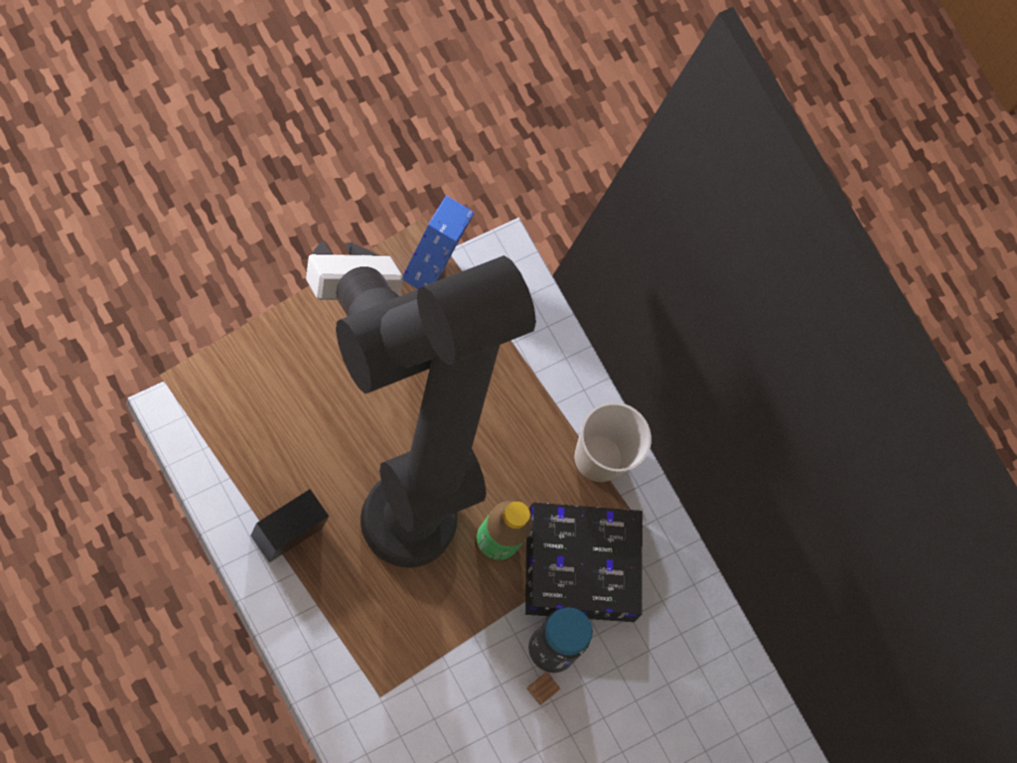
Tell me the distance from the viewpoint to the block near (543, 688).

3.74 m

In the actual world, the spot at pixel (785, 523) is how far from the block near (543, 688)?

0.48 m

Next, the distance between the box near (437, 243) and the spot at pixel (448, 351).

0.53 m

Is the spot at pixel (287, 381) nearer than 5 m to the camera or not?

Yes

In the actual world, the spot at pixel (632, 418) is how far from the cup near (612, 441)?

0.07 m

what is distance of the box near (437, 243) to the camera

3.73 m

Compute the depth of the cup near (612, 441) in camera coordinates.

3.87 m

Looking at this photo, what's the depth of the spot at pixel (486, 623)?

3.76 m

